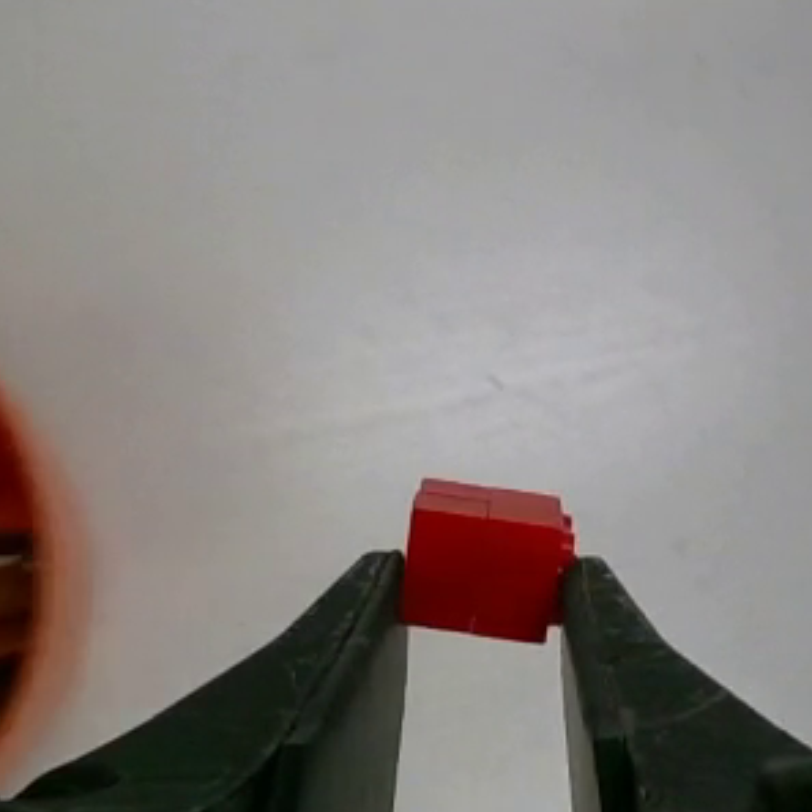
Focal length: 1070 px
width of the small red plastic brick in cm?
2.0
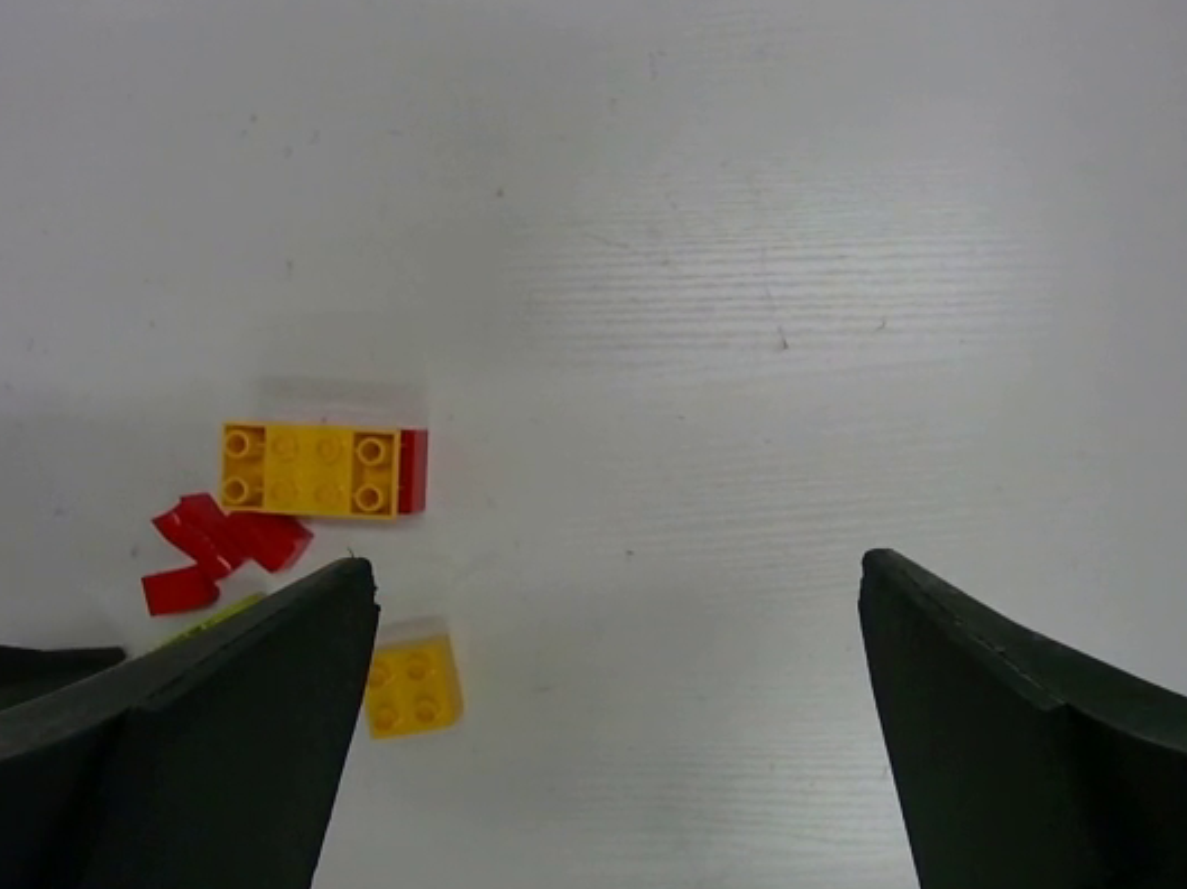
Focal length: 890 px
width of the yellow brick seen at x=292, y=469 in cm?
3.0
